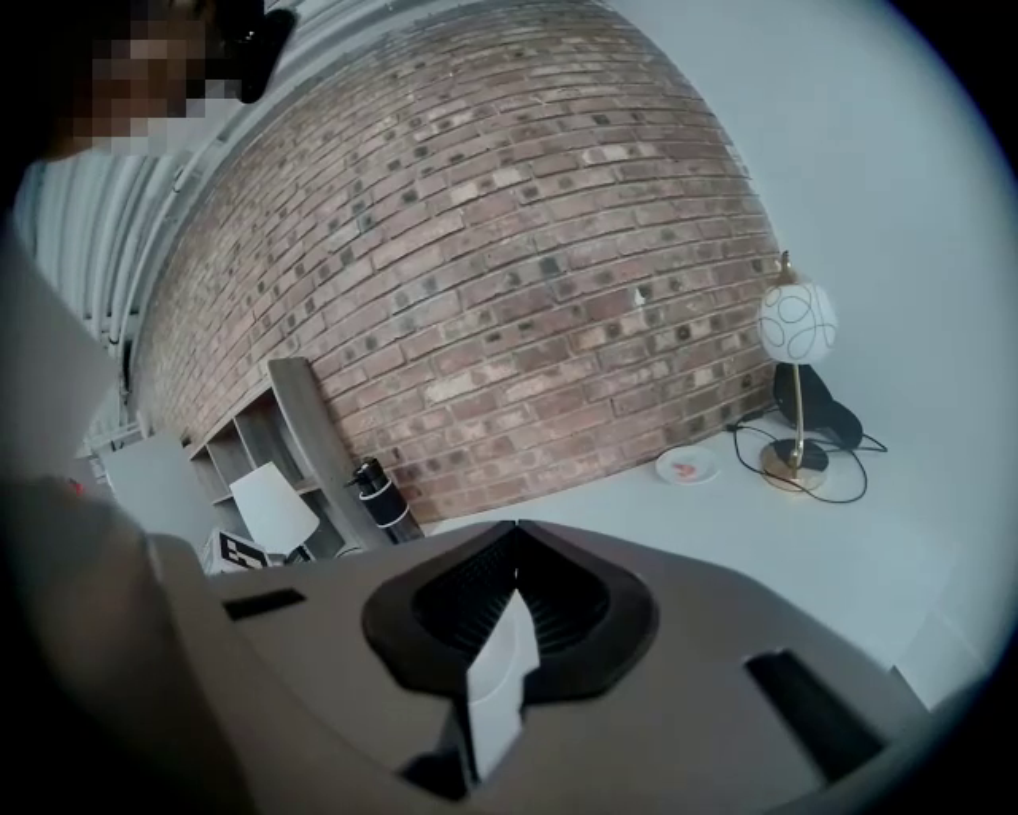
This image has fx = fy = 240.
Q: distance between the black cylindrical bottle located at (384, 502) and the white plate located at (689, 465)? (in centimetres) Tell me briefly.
About 72.8 centimeters.
